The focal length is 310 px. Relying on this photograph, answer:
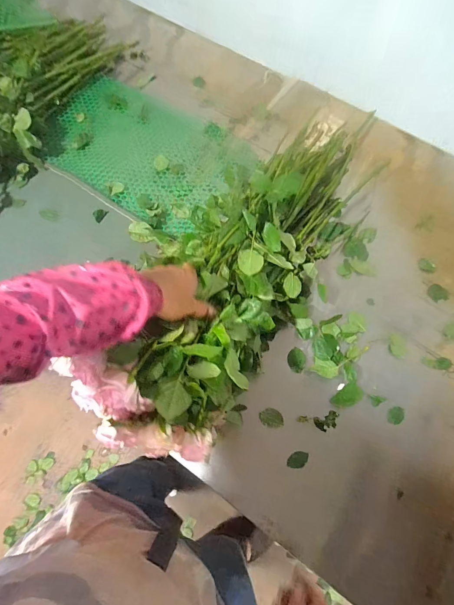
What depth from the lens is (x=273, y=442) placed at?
0.93 meters

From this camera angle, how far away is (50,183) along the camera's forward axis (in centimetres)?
72.1

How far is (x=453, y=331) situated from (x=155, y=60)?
1059 millimetres

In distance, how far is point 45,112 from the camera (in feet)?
2.56

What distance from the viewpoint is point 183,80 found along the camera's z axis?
2.857 feet

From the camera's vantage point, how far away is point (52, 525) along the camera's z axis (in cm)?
42.4

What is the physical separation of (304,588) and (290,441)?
1.615ft

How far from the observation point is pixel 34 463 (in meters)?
1.19

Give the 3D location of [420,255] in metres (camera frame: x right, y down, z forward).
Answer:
(0.433, -0.105, 0.686)

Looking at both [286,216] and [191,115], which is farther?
[191,115]

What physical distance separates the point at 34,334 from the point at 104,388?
11.3 centimetres

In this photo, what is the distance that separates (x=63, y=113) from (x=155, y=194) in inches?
14.05

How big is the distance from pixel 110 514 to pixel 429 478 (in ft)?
1.86

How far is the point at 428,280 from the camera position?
66.6 cm

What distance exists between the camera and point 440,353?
62.1 cm

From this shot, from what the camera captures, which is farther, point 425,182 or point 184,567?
point 425,182

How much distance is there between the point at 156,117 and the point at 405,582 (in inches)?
44.32

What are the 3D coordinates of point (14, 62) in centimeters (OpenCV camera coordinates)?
(-49.9, -56.4, 72.2)

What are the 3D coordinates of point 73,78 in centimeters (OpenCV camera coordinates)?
(-41.1, -59.9, 82.0)

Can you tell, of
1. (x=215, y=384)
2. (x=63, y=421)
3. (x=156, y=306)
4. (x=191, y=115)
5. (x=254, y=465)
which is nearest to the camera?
(x=156, y=306)

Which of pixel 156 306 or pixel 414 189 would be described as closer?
pixel 156 306

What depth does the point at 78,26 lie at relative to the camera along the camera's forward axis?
869mm

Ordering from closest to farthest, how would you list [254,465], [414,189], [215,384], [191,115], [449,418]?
[215,384] < [449,418] < [414,189] < [191,115] < [254,465]
